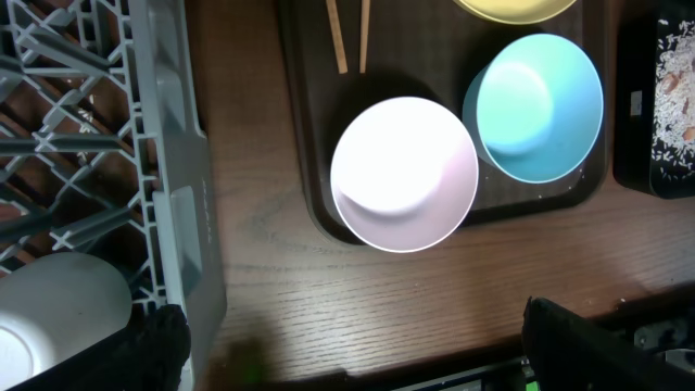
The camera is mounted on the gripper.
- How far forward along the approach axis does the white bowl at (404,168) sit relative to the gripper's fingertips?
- 22.1 centimeters.
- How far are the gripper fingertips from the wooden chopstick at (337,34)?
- 25.6 centimeters.
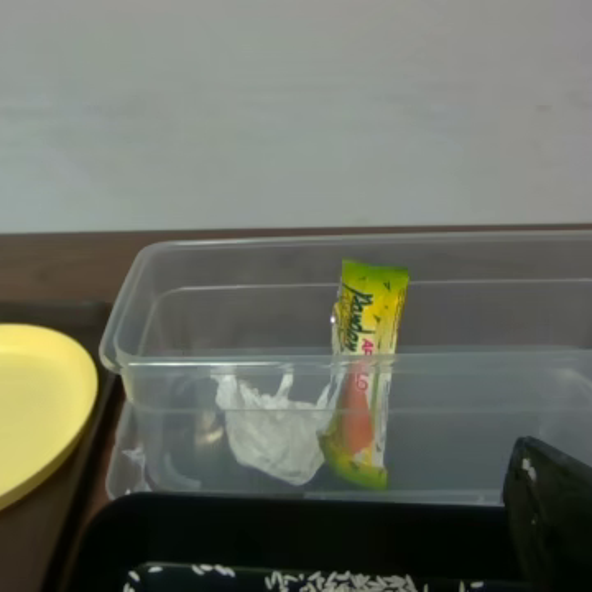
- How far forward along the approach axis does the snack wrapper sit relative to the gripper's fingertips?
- 22.8 centimeters.
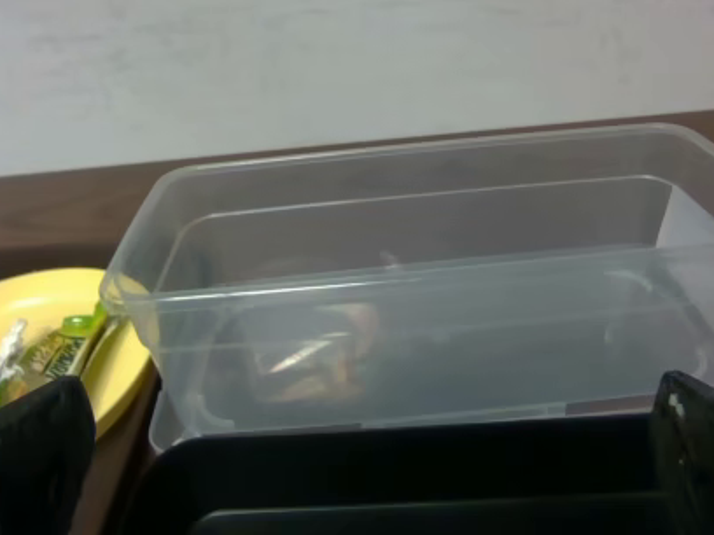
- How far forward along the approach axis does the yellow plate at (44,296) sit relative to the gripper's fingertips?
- 26.9 centimeters.
